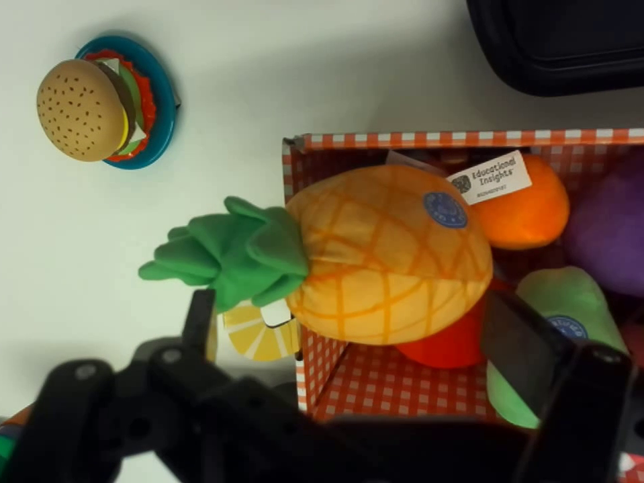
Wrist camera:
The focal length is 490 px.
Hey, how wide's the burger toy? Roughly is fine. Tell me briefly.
In reality, the burger toy is 92 millimetres wide.
